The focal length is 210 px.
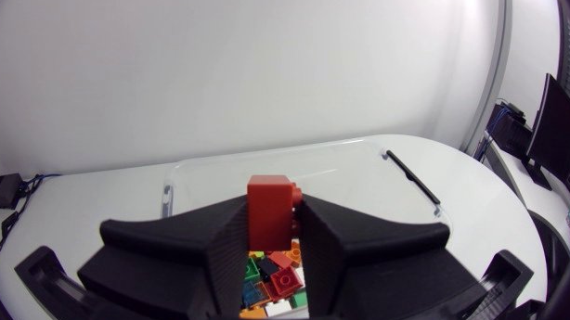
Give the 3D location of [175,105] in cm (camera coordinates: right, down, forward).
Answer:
(-24.1, -11.8, 41.0)

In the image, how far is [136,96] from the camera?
361 millimetres

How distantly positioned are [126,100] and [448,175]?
90.1 centimetres

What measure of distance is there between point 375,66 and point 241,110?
39.9cm

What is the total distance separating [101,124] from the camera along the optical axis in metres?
0.355

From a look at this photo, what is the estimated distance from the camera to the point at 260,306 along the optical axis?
8.94 inches

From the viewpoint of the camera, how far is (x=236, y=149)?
0.536 m

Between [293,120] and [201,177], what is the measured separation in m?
0.359

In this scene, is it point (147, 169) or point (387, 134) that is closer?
point (147, 169)

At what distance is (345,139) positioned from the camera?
633 mm

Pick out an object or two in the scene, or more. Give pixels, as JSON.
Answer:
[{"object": "clear container", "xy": [209, 160]}]

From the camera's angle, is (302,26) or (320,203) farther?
(302,26)

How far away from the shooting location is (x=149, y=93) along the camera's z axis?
0.369 metres

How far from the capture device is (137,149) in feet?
1.420

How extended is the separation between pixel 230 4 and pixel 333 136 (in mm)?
466

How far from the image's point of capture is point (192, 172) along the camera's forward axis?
0.722 ft

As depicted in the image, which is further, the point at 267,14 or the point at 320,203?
the point at 267,14

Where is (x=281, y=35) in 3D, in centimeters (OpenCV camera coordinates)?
(-0.4, -26.6, 39.6)
